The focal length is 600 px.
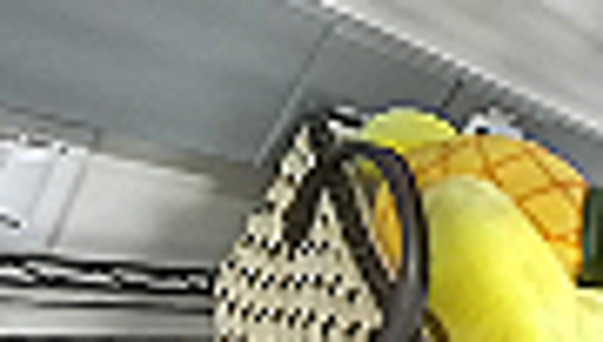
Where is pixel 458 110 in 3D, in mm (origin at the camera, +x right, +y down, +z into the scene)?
(130, -50, 490)

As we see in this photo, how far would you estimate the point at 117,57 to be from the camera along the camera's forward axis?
361 millimetres

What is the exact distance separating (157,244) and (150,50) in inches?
8.26

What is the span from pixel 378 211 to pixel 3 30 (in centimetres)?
22.5

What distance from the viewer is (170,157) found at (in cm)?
47.8

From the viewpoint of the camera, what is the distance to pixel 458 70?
0.48 metres

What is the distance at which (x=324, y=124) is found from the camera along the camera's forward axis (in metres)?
0.41

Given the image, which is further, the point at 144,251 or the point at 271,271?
the point at 144,251

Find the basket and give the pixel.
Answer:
(291,318)

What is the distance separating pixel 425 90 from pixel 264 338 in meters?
0.22

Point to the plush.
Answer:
[512, 298]

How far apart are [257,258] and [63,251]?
176 millimetres

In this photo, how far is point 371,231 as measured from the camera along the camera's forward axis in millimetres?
327

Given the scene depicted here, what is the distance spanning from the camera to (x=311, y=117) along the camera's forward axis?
42.2 centimetres

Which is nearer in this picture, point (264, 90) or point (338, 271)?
point (338, 271)

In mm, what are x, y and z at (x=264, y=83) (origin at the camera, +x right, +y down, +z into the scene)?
(-24, -59, 410)

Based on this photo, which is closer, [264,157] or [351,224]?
[351,224]

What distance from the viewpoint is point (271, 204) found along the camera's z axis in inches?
16.83

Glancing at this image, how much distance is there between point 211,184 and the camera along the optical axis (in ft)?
1.67
